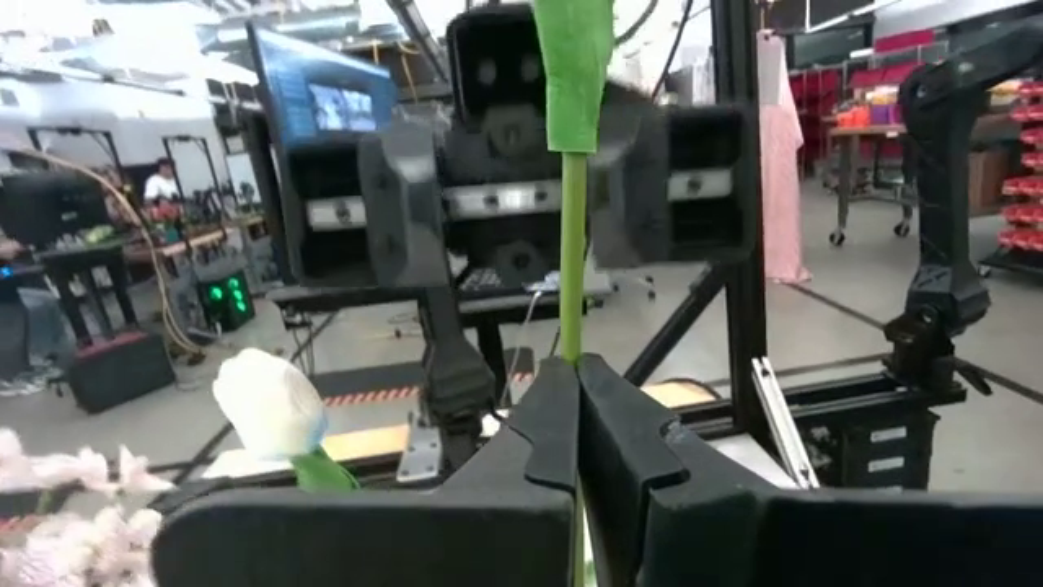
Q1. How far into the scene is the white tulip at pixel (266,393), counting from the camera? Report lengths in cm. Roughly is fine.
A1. Around 20 cm.

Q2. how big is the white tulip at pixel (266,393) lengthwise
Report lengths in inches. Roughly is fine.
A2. Somewhere around 2 in.

